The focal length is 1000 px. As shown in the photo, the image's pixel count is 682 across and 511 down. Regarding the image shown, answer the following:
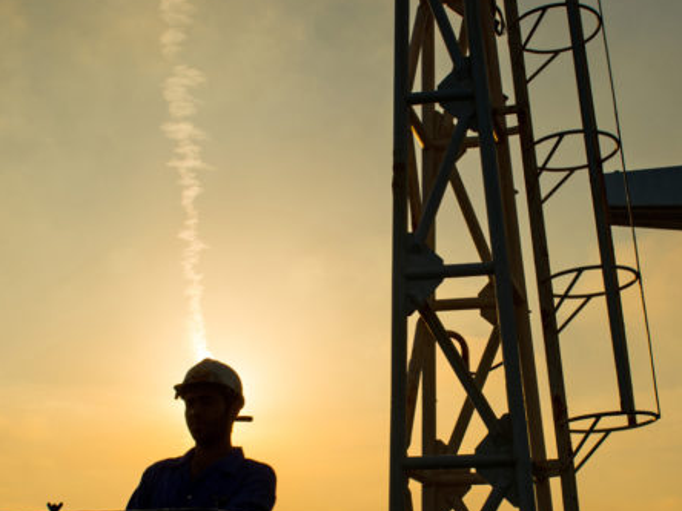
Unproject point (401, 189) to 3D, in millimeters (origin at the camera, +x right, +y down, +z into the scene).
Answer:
(487, -521, 7988)

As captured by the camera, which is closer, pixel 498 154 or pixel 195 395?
pixel 195 395

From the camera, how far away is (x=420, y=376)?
8.35 m

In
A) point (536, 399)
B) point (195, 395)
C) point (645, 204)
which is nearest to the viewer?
point (195, 395)

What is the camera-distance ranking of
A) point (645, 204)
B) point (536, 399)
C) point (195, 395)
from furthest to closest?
point (645, 204) > point (536, 399) > point (195, 395)

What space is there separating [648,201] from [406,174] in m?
15.1

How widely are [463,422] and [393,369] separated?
48.8 inches

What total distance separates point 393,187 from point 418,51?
63.1 inches

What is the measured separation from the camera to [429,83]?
30.1 feet

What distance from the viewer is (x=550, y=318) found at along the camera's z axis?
8.97 meters

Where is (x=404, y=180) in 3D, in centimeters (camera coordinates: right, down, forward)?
(52, -60, 806)

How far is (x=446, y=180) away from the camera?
7.92 m

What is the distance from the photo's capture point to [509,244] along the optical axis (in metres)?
8.81

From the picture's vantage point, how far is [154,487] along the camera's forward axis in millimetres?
4284

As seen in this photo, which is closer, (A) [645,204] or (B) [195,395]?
(B) [195,395]

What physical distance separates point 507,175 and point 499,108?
0.64m

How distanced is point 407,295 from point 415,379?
0.82 meters

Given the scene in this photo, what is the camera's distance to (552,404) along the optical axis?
8808 millimetres

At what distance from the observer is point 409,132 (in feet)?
27.2

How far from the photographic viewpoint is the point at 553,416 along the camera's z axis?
8685mm

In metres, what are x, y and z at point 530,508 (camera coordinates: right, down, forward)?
(1.35, 1.80, 6.98)

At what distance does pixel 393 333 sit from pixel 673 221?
54.3 ft
